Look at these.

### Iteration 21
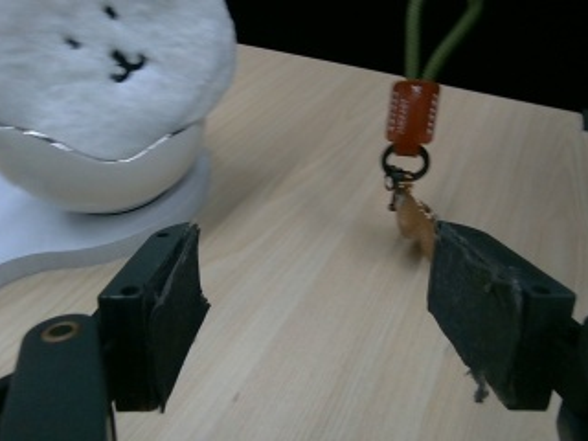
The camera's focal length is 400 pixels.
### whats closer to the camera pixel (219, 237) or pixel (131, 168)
pixel (131, 168)


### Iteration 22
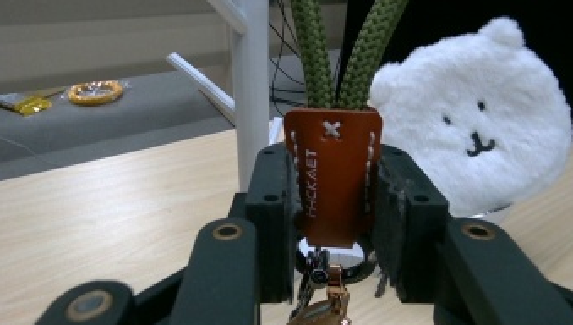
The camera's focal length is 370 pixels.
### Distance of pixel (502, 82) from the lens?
250 millimetres

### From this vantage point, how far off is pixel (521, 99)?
251 millimetres

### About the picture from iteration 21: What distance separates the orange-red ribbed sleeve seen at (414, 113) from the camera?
215 millimetres

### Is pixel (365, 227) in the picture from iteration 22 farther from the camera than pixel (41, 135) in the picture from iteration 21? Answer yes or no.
no


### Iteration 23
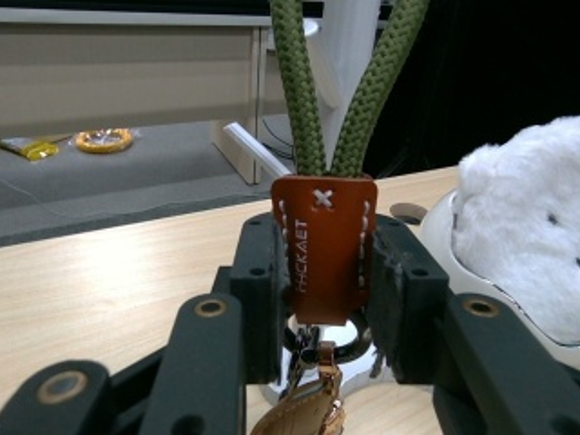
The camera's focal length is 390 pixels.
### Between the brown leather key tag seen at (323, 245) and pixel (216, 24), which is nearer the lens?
the brown leather key tag seen at (323, 245)

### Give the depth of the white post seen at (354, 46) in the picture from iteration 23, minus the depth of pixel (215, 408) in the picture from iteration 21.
-41 millimetres


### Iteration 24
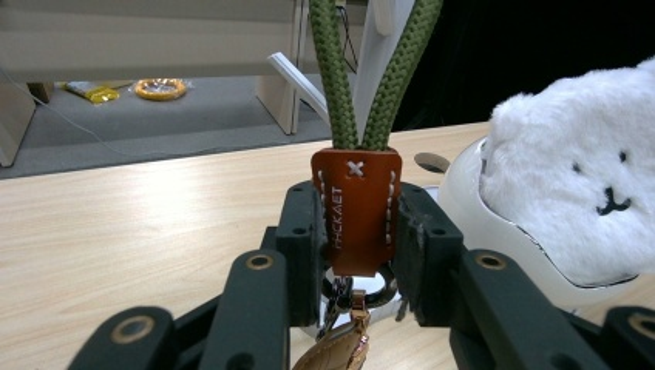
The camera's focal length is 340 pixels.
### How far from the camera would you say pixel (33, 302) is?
213 millimetres

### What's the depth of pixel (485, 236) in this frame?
207 millimetres

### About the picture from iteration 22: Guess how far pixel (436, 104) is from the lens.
257 millimetres

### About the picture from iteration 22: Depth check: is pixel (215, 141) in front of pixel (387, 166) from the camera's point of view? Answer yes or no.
no

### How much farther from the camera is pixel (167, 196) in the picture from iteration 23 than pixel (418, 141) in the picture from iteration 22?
1504 millimetres

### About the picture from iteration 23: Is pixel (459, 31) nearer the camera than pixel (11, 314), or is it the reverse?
pixel (11, 314)

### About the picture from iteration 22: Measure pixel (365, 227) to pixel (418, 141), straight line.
173 millimetres

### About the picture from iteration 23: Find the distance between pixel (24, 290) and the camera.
308 millimetres

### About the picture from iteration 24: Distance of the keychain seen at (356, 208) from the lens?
98 millimetres

